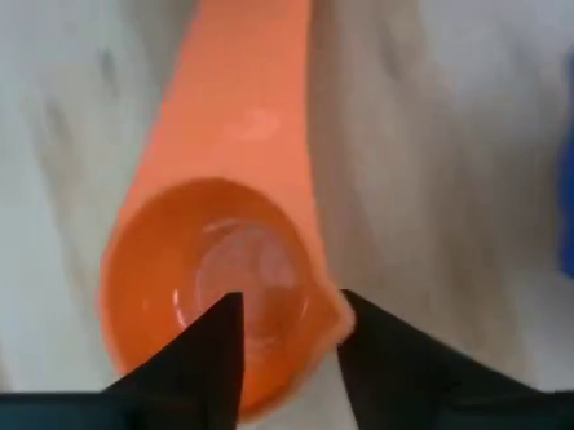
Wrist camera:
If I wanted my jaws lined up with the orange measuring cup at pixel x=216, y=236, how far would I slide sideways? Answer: 0.019 meters to the left
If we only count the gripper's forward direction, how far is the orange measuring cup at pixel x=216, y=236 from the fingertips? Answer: 0.010 meters
